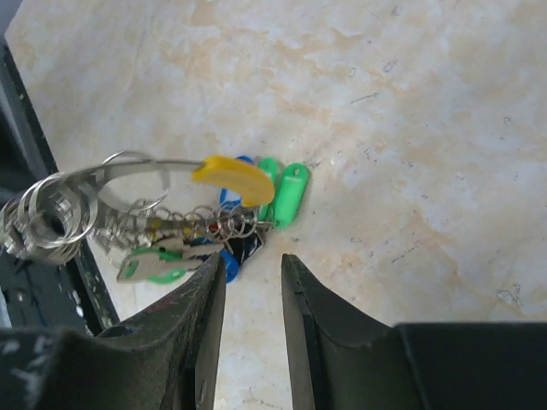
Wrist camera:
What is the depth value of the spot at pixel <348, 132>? 9.8 inches
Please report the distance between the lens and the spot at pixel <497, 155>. 8.0 inches
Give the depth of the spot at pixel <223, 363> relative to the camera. 10.7 inches
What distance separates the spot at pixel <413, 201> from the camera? 8.7 inches
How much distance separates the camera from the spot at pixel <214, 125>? 12.1 inches
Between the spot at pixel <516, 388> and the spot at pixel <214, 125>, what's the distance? 11.7 inches
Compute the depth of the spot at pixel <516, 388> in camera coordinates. 1.2 inches
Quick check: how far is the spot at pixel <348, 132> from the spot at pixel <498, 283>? 5.0 inches
